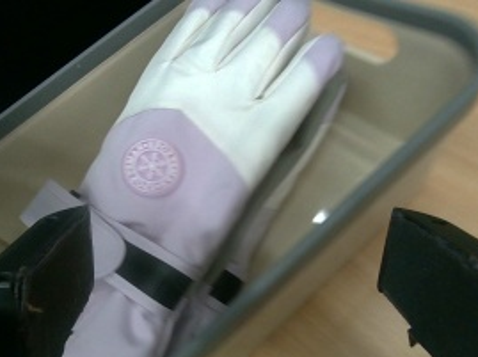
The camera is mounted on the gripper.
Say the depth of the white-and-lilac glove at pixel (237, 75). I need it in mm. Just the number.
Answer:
196
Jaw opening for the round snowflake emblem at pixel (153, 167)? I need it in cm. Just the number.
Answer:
2.9
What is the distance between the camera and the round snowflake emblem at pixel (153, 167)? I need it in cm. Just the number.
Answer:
19.0
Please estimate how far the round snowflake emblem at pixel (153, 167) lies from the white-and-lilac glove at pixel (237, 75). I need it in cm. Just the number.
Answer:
6.4
